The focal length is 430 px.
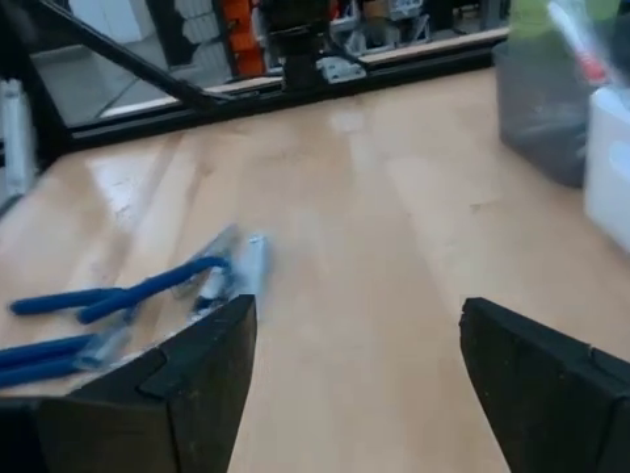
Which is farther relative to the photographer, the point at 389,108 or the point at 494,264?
the point at 389,108

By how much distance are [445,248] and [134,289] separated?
0.712ft

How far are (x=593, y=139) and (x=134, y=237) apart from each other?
364 mm

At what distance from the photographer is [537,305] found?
24.3 cm

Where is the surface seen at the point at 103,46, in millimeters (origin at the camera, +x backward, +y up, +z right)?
(-531, 237, -265)

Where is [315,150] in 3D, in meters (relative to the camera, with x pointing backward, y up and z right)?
(-0.465, 0.093, 0.001)

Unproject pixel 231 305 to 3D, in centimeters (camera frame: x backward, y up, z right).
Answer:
(-9.8, -1.6, -1.9)

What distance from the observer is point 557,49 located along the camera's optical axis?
14.37 inches

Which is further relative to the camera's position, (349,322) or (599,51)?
(599,51)

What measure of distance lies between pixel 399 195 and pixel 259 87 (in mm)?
338

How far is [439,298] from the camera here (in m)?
0.26

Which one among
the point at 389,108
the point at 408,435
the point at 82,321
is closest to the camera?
the point at 408,435

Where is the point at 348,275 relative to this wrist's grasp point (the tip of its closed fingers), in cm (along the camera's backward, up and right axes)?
(-18.4, -0.7, 1.3)

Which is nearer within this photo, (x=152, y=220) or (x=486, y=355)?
(x=486, y=355)

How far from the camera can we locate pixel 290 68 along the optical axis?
56.7cm

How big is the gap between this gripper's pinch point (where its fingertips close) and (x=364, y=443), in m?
0.12

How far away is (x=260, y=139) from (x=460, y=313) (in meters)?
0.35

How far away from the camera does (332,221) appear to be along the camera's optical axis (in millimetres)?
349

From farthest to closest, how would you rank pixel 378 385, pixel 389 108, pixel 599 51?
1. pixel 389 108
2. pixel 599 51
3. pixel 378 385

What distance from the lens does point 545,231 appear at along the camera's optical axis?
293 mm

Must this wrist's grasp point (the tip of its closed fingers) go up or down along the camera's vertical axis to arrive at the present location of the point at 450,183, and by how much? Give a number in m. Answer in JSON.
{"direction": "up", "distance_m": 0.065}

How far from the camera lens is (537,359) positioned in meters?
0.07

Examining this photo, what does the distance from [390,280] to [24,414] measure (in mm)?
258

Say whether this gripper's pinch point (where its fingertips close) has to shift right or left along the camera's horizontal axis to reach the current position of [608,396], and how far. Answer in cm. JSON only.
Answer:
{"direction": "right", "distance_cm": 3.1}

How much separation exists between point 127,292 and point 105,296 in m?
0.02

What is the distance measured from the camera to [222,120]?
0.59 metres

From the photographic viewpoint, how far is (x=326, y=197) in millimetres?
382
